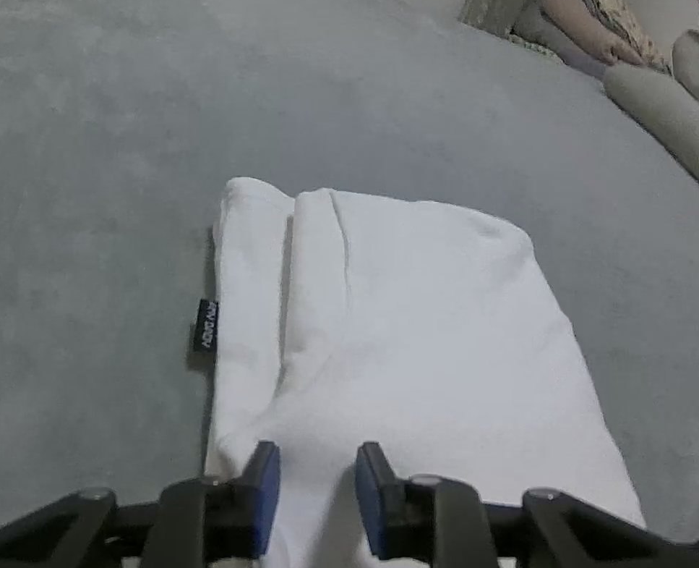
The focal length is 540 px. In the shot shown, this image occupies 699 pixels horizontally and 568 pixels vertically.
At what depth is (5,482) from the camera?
0.447ft

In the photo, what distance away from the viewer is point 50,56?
384 mm

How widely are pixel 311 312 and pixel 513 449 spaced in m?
0.093

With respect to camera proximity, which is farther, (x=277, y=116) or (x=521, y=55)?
(x=521, y=55)

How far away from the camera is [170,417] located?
7.11 inches

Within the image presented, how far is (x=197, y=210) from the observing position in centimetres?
28.1

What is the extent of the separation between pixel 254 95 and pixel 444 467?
1.199 feet

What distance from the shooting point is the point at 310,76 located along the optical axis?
0.522 m

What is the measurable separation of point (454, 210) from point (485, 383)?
0.370 ft

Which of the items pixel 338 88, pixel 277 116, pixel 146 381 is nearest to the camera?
pixel 146 381

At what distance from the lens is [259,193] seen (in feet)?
0.862

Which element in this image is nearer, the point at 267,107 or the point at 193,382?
the point at 193,382

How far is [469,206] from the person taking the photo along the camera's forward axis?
401mm

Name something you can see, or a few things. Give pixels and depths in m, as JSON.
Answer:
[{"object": "grey bed", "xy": [17, 195], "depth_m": 0.240}]

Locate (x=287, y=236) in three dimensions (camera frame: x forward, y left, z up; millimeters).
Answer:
(249, 29, 22)

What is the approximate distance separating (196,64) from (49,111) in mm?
180

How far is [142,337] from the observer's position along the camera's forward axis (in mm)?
204

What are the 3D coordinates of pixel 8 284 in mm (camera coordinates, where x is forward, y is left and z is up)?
(196, 145, 3)
